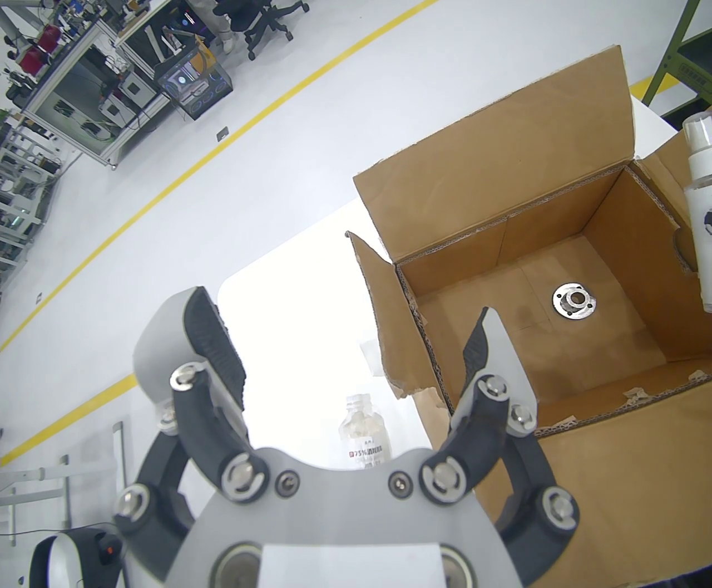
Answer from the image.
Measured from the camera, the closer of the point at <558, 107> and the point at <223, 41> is the point at <558, 107>.
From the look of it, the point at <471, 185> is twenty-nine centimetres from the camera.
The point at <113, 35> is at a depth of one hundred ninety centimetres.
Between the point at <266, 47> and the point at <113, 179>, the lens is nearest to the point at <266, 47>.
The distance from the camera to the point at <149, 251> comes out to two hundred centimetres.
